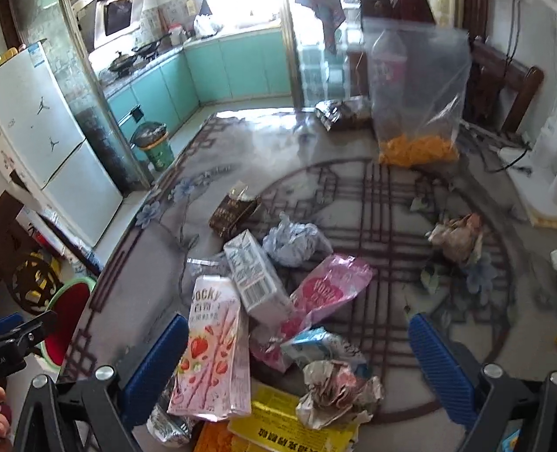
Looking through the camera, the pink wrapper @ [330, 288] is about 30.2 cm away.
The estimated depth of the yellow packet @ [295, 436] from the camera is 18.0 cm.
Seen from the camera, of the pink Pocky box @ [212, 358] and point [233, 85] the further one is point [233, 85].
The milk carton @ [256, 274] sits 27.9 cm from the camera.
